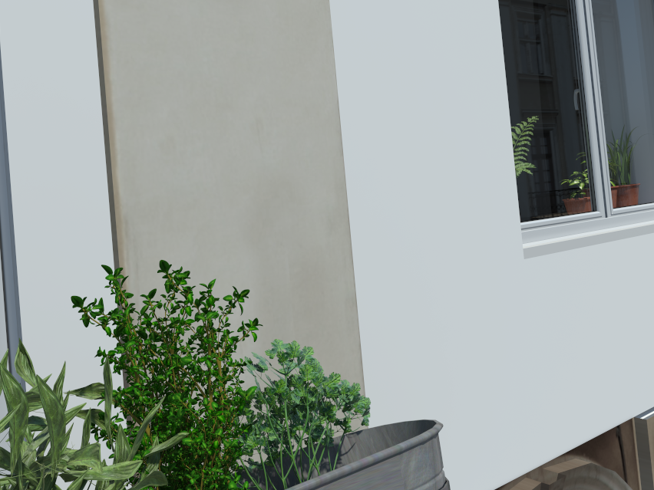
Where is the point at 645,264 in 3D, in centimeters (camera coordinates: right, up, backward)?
(139, -8, -296)

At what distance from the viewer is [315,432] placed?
2.30ft

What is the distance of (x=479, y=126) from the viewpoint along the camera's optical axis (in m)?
2.31

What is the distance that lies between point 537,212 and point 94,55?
186cm

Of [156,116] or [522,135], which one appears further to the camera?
[522,135]

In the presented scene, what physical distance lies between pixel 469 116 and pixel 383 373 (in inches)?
35.8

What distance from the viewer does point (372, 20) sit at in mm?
2020

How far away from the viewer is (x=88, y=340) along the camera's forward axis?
59.8 inches

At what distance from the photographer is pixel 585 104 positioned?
2949 mm

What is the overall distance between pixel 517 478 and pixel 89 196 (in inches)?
68.1

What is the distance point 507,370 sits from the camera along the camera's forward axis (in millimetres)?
2382

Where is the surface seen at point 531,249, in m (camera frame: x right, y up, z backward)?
(0.75, -0.02, -2.48)

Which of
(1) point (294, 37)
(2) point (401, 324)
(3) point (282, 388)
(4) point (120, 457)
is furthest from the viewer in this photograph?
(2) point (401, 324)

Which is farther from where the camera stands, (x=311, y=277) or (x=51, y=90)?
(x=311, y=277)

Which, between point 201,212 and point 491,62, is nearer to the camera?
point 201,212

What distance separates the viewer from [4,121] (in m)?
1.41

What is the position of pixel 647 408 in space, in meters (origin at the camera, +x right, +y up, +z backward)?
(1.36, -0.69, -2.93)

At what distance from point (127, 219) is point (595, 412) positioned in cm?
204

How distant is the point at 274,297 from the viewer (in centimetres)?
170

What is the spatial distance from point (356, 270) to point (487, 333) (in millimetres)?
612

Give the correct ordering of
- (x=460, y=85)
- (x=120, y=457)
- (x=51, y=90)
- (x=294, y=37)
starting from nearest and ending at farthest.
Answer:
(x=120, y=457) → (x=51, y=90) → (x=294, y=37) → (x=460, y=85)

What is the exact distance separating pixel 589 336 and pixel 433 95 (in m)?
1.20

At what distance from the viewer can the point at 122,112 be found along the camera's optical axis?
1462mm
